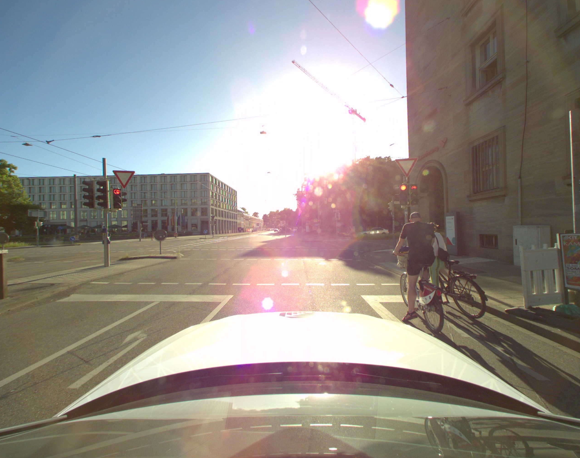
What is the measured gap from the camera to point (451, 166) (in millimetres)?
10412

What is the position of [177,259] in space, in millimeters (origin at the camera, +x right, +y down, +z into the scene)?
(-5749, 1549, 11383)

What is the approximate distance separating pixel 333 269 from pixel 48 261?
1532 cm

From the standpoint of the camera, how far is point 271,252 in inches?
573

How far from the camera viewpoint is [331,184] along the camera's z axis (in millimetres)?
44776

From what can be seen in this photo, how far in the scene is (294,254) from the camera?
13246 millimetres

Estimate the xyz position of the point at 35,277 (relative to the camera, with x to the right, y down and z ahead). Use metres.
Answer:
(-8.39, 1.59, 7.47)

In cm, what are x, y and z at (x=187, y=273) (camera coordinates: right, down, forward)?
(-359, 155, 784)

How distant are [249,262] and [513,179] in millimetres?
10568

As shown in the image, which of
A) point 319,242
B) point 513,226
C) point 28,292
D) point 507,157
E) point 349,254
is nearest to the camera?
point 28,292

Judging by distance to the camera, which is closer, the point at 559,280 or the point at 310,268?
the point at 559,280

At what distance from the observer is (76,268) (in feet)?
30.7

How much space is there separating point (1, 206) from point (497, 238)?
60876 millimetres

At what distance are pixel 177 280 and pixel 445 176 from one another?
12.5 metres

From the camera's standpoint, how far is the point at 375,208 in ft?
138

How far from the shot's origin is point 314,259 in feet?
36.9

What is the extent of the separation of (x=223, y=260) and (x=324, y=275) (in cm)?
583

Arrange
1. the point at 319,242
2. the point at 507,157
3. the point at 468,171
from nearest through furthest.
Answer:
the point at 507,157 → the point at 468,171 → the point at 319,242

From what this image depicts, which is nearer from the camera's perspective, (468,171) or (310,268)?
(310,268)

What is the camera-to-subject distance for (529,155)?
6.87 meters

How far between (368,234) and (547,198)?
19.9 m

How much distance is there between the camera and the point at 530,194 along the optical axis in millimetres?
6898

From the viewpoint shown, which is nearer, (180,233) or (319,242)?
(319,242)
